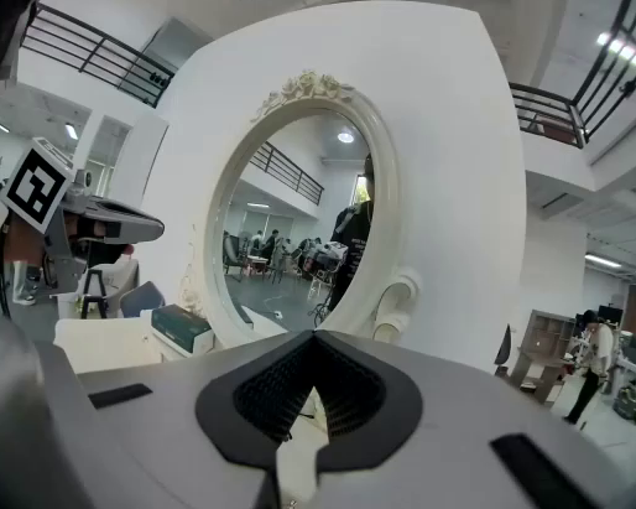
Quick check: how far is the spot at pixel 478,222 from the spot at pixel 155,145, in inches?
About 63 in.
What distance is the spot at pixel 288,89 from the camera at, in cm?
36 cm or so.
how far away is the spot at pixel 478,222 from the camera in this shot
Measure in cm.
Roughly 25 cm from the viewpoint.
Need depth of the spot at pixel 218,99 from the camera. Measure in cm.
Around 58 cm.
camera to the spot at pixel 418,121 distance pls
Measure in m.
About 0.28 m from the camera.
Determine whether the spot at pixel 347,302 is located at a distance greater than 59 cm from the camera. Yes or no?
no
